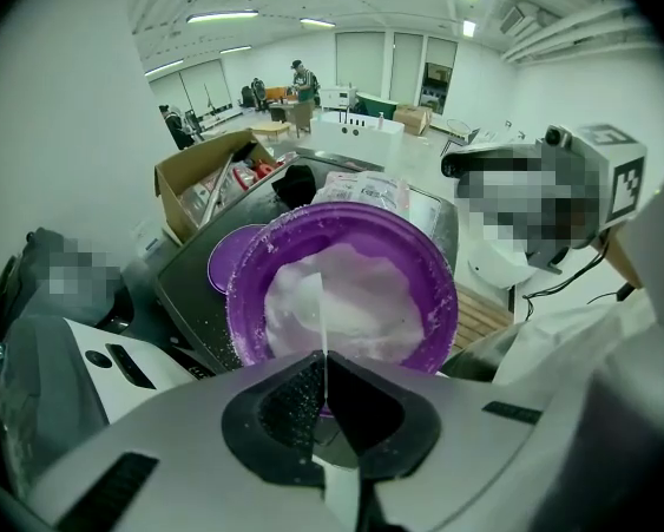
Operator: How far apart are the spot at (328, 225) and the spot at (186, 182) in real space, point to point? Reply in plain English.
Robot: That's roughly 88.1 cm.
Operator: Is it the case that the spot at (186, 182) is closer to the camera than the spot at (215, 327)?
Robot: no
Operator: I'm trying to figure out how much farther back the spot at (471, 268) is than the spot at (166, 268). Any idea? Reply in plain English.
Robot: Around 115.1 cm, I think.
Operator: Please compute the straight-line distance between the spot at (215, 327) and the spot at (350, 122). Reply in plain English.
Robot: About 312.5 cm apart.
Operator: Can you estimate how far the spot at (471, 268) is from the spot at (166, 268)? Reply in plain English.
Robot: Somewhere around 205.4 cm.
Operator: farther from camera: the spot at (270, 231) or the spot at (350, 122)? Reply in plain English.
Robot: The spot at (350, 122) is further.
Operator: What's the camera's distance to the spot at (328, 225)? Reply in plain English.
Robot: 18.3 cm.
